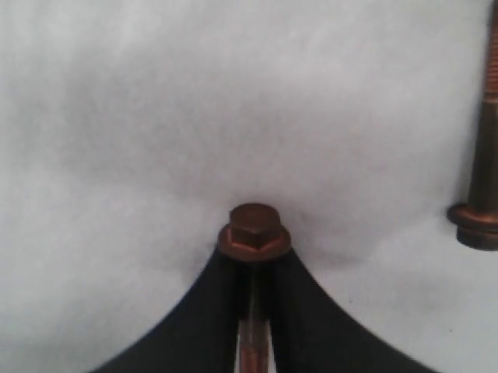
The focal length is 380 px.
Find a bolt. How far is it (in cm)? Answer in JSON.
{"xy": [254, 236], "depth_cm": 10.0}
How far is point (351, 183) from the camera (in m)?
0.119
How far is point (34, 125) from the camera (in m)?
0.097
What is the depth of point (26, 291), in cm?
11.5
